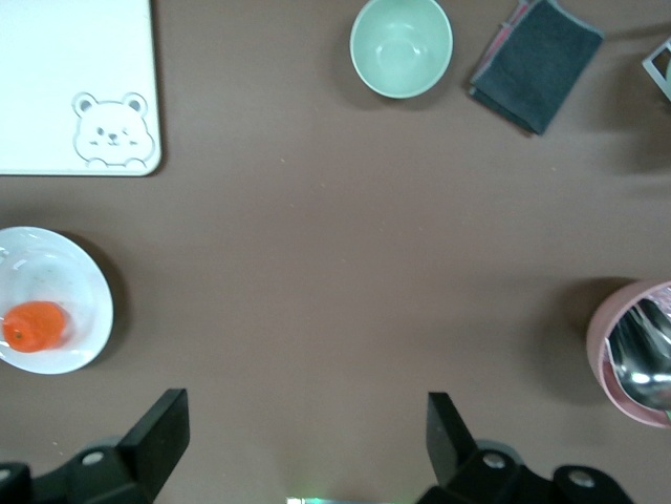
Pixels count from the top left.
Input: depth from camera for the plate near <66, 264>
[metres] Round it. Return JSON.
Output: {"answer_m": 0.61}
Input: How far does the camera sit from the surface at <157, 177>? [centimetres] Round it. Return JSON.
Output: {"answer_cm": 58}
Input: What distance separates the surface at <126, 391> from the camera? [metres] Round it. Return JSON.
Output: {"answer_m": 0.65}
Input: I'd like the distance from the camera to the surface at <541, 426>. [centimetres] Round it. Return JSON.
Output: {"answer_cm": 63}
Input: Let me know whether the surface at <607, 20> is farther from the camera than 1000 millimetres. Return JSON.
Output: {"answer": false}
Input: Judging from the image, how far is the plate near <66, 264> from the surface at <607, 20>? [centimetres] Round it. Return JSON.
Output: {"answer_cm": 82}
